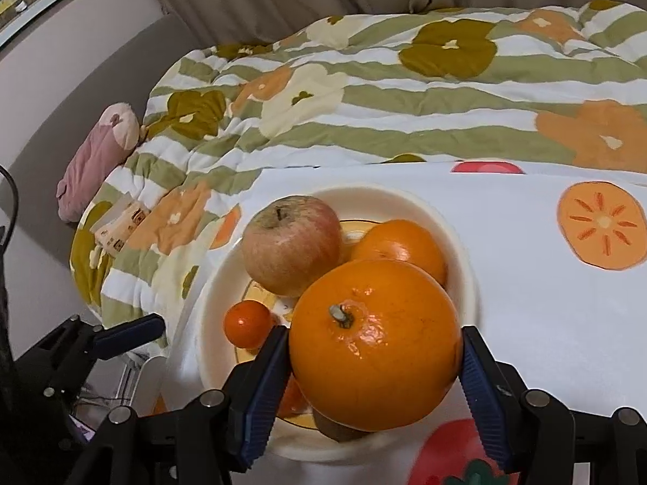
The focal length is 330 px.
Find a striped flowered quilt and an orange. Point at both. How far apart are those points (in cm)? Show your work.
Striped flowered quilt: pixel (594, 86), depth ≈ 50.5 cm
Orange: pixel (375, 333), depth ≈ 9.1 cm
Gap in the image plane ≈ 57.4 cm
Depth gap = 50.5 − 9.1 = 41.4 cm
Total distance = √(gap in the image plane² + depth gap²) = √(57.4² + 41.4²) = 70.8 cm
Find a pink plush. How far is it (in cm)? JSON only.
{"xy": [113, 138], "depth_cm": 70.2}
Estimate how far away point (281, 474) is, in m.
0.18
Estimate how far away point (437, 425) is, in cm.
17.6
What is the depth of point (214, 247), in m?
0.31
